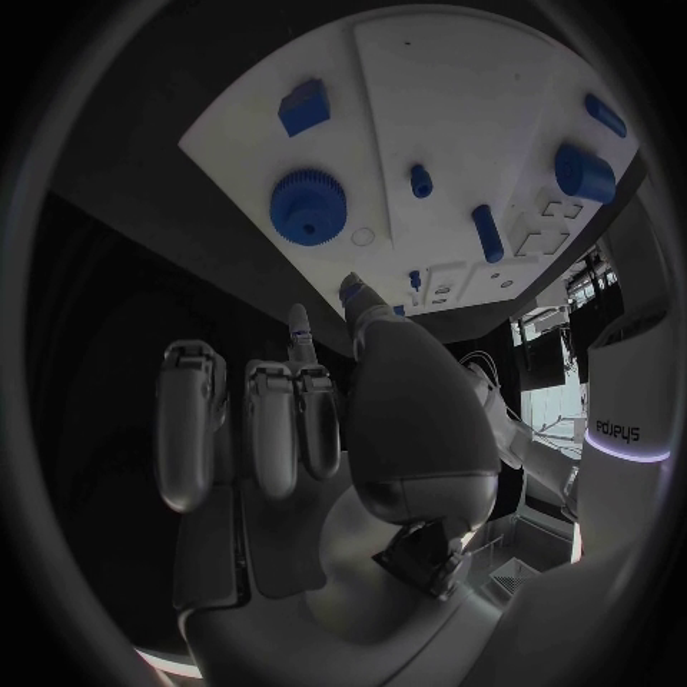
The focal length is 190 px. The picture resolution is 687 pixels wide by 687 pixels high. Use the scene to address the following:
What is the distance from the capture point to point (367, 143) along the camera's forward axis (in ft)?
0.310

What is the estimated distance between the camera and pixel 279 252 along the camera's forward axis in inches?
7.55

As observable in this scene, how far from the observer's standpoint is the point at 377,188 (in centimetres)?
12.6

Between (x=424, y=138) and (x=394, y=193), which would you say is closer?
(x=424, y=138)

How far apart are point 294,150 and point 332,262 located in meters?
0.120

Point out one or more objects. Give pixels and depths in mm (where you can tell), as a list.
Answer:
- block (302, 108)
- gear (308, 208): 117 mm

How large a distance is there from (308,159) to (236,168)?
0.162 feet

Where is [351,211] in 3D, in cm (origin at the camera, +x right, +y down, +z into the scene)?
(1.0, -8.8, 14.6)

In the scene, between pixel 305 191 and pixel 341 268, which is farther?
pixel 341 268

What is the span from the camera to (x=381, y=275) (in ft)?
0.800

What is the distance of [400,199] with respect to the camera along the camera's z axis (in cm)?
12.1

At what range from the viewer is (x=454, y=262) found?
21.4 cm

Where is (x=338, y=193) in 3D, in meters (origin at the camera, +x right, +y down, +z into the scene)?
(-0.001, -0.084, 0.119)

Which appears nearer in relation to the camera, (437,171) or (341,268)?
(437,171)

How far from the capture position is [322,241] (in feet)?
0.488

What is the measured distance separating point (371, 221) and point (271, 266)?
0.408ft

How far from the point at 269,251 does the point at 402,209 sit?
0.446 feet

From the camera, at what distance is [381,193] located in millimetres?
131
